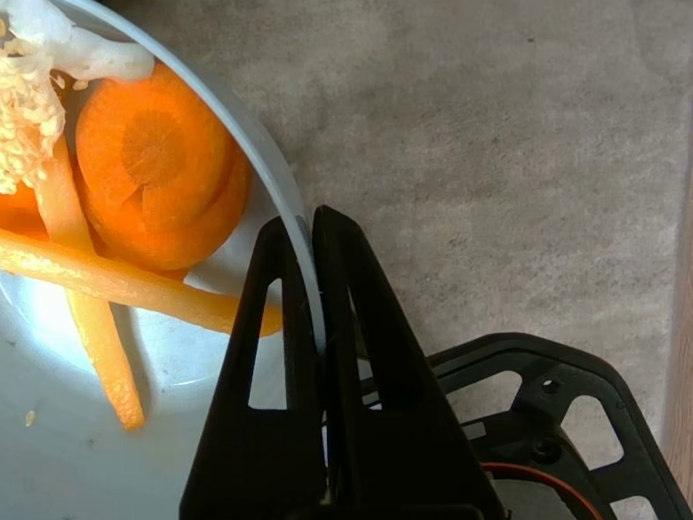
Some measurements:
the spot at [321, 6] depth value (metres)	0.641
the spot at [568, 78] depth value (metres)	0.653
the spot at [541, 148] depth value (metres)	0.678
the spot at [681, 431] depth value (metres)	0.802
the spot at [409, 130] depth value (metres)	0.666
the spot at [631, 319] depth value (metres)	0.752
